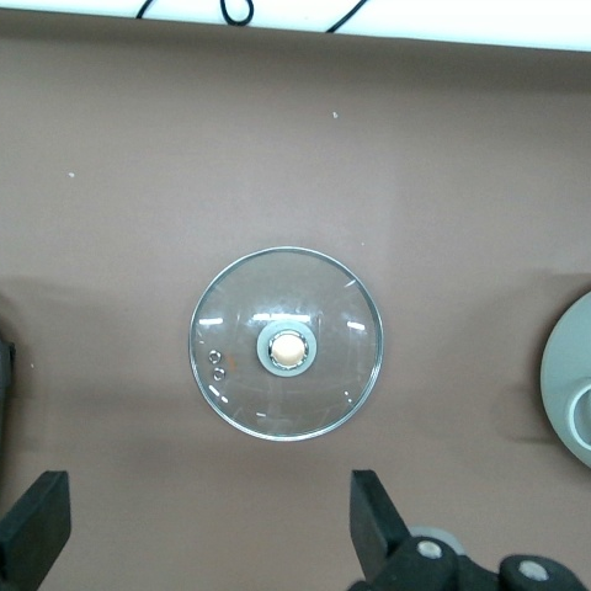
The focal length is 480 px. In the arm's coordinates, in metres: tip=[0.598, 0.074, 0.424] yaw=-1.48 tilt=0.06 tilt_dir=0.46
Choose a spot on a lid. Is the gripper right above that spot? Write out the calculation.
Lid: pixel (285, 339)
Where the gripper would land: (242, 340)
Gap right in the picture ≈ 0.052 m
Gap up in the picture ≈ 0.004 m
Picture right, in the arm's axes = (cos(yaw), sin(yaw)) = (cos(-1.48), sin(-1.48)) = (0.091, -0.996)
Picture up, in the arm's axes = (-sin(yaw), cos(yaw)) = (0.996, 0.091)
Move = gap right · picture right + gap up · picture up = 0.052 · (0.091, -0.996) + 0.004 · (0.996, 0.091) = (0.009, -0.051) m
Target = tip + move = (0.598, 0.074) + (0.009, -0.051) = (0.607, 0.023) m
Length of the move = √(0.009² + (-0.051)²) = 0.052 m
Lined up (within 0.02 m)? 0.052 ≥ 0.02, so no
